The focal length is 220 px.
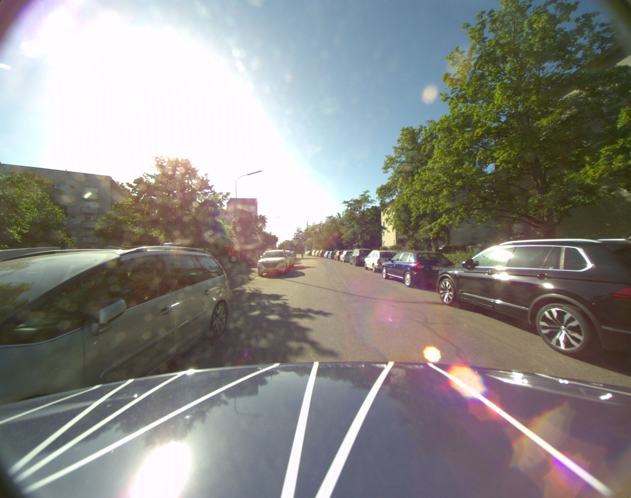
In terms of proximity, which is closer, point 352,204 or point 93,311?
point 93,311

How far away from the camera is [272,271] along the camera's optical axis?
13.7 m

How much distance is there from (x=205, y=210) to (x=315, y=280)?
8.33 m

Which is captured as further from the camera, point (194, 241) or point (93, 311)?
point (194, 241)

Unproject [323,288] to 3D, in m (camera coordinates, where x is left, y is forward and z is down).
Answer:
(-0.26, 8.86, 1.48)

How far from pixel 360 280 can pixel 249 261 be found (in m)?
22.4

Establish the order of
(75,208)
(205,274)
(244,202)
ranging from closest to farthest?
(205,274) < (75,208) < (244,202)

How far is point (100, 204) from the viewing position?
142 feet

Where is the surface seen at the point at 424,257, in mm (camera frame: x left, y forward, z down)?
(-4709, 9664, 277)

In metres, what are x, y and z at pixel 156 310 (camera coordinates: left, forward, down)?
(1.91, 2.64, 0.71)

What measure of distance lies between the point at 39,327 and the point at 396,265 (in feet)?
31.5

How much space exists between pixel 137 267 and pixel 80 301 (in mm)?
804

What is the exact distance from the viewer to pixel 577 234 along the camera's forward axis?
1556cm

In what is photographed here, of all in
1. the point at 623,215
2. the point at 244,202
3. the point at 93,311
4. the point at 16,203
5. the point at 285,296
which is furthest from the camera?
the point at 244,202

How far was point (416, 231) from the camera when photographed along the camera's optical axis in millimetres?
27858

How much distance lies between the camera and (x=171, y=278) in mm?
3002

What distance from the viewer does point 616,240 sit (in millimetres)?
13533

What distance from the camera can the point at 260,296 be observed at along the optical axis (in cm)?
831

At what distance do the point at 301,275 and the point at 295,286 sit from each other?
433 centimetres

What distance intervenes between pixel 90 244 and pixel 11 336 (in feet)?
192

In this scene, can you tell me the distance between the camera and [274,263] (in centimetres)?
1375

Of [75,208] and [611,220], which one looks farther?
[75,208]

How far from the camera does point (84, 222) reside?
136ft
